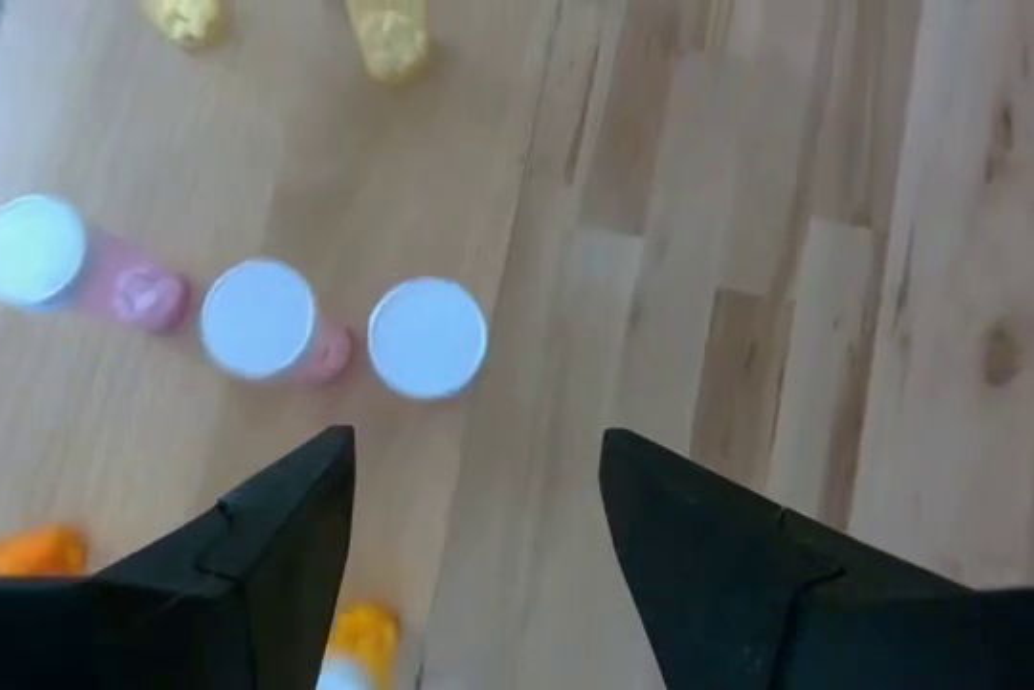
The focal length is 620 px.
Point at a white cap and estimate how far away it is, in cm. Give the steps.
Position in the image: (426, 319)
Edge pixels: (427, 278), (427, 397)
Size in the image = 397 - 278 = 119 px
Physical size ≈ 3.0 cm
Distance from the camera = focal length × physical size / size in the image = 620 × 3.0 / 119 = 15.6 cm
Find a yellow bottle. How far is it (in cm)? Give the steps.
Position in the image: (393, 31)
Edge pixels: (359, 43), (427, 43)
Size in the image = 427 - 359 = 68 px
Physical size ≈ 2.3 cm
Distance from the camera = focal length × physical size / size in the image = 620 × 2.3 / 68 = 21.0 cm
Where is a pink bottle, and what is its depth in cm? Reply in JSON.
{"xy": [52, 267], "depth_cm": 14.4}
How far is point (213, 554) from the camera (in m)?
0.062
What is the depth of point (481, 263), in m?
0.198
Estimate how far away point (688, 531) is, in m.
0.077
